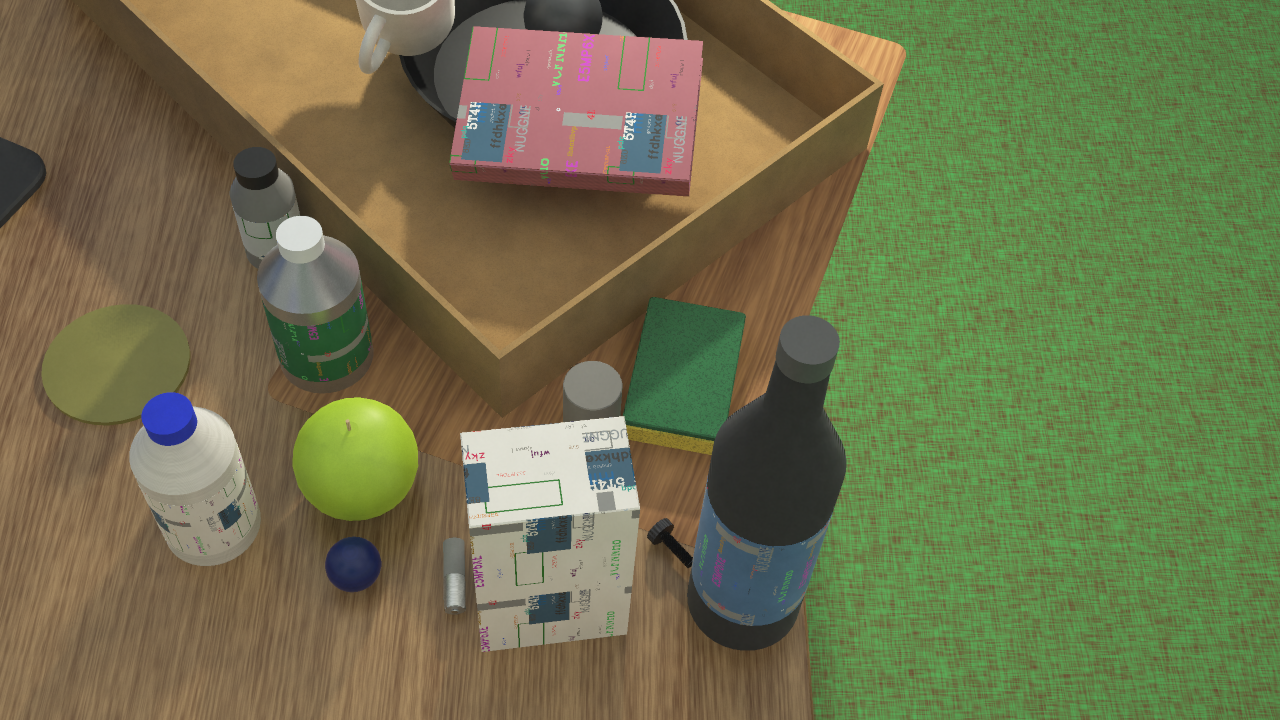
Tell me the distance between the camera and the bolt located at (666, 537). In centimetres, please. 97.2 centimeters
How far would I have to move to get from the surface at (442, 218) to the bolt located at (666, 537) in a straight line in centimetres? 33.1 centimeters
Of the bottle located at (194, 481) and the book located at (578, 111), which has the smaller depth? The bottle
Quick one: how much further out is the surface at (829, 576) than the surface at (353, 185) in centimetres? 72.8 centimeters
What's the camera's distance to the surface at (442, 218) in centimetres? 113.2 centimeters
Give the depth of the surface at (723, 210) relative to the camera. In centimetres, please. 107.7 centimeters
